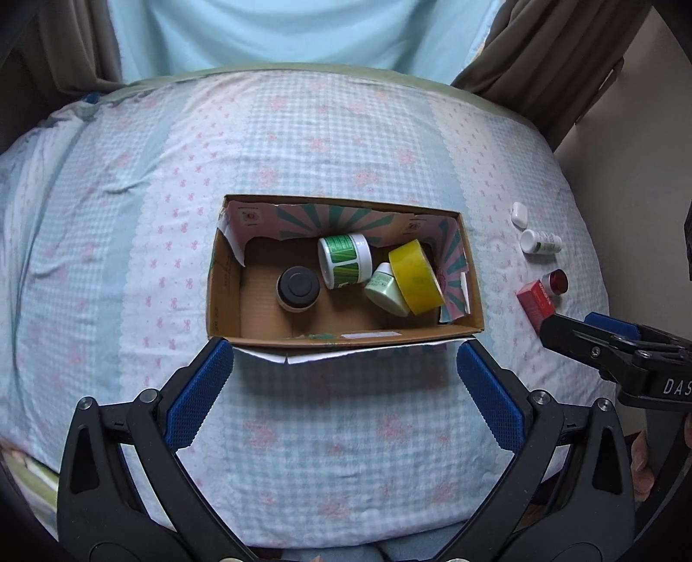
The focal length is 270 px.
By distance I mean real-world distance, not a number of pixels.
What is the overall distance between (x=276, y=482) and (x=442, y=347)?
0.315 metres

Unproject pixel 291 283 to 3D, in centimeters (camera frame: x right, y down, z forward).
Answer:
(-6.6, 2.3, 31.9)

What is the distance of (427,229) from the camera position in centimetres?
37.9

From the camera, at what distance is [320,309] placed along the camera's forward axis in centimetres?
36.2

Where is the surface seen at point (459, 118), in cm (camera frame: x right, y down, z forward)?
(29.2, -37.7, 56.9)

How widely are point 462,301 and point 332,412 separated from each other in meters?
0.227

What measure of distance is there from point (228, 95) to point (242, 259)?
42.7 centimetres

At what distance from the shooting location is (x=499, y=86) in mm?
611

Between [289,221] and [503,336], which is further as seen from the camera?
[503,336]

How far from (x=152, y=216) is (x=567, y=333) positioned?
52.4 centimetres

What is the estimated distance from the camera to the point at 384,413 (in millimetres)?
325

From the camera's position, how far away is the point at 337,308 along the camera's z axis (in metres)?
0.368

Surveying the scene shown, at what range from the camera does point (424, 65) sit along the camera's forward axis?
0.759 meters

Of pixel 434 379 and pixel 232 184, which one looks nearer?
pixel 434 379

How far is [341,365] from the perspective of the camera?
340 millimetres

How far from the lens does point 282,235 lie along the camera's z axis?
1.207 feet

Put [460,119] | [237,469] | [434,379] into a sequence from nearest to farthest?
[237,469], [434,379], [460,119]

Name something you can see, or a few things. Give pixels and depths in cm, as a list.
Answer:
- open cardboard box (225, 298): 28.6 cm
- yellow tape roll (416, 276): 30.6 cm
- pale green bottle (384, 291): 31.9 cm
- red box (535, 298): 39.1 cm
- green-labelled white jar (344, 260): 32.4 cm
- black-lidded jar (298, 288): 31.8 cm
